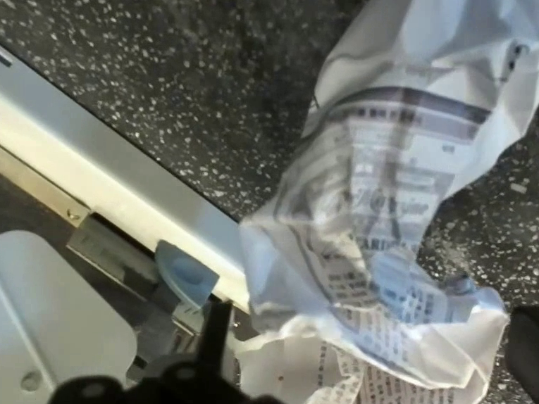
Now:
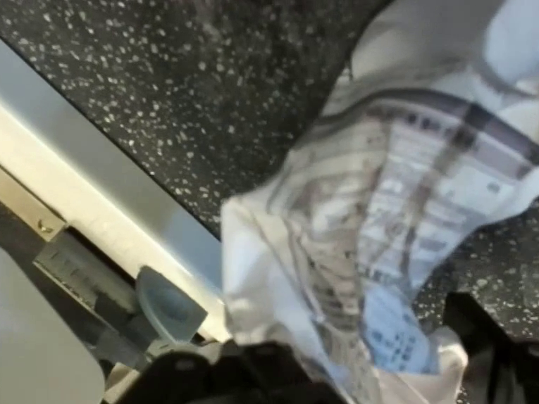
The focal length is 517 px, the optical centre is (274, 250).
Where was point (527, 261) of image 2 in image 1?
[485, 202]
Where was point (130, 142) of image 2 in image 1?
[136, 134]
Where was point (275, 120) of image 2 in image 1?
[253, 103]
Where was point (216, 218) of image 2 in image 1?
[218, 194]
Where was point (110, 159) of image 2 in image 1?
[121, 151]
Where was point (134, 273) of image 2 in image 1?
[153, 247]
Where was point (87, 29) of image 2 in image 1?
[88, 43]
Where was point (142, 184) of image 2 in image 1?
[152, 170]
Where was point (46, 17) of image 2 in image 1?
[53, 36]
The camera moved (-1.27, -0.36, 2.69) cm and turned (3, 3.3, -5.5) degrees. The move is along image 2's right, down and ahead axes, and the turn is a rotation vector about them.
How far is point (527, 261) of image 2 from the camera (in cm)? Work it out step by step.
Match in image 1: (485, 202)
Lens distortion: small
Without the rotation = (485, 202) rotated by (-3, -3.3, 5.5) degrees = (453, 248)
Parallax in x = 453 - 527 = -74 px
Pixels from centre = 453 - 274 = 179 px
Depth = (focal length · move right - pixels from centre · move ahead) / parallax = (517 · (-1.27) - 179 · 2.69) / (-74) = (-656.59 - 481.51) / (-74) = -1138.1 / (-74) = 15.4 cm
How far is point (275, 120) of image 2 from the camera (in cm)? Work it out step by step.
Match in image 1: (253, 103)
Lens distortion: small
Without the rotation = (253, 103) rotated by (-3, -3.3, 5.5) degrees = (236, 129)
Parallax in x = 236 - 275 = -39 px
Pixels from centre = 236 - 274 = -38 px
Depth = (focal length · move right - pixels from centre · move ahead) / parallax = (517 · (-1.27) - (-38) · 2.69) / (-39) = (-656.59 - (-102.22)) / (-39) = -554.37 / (-39) = 14.2 cm
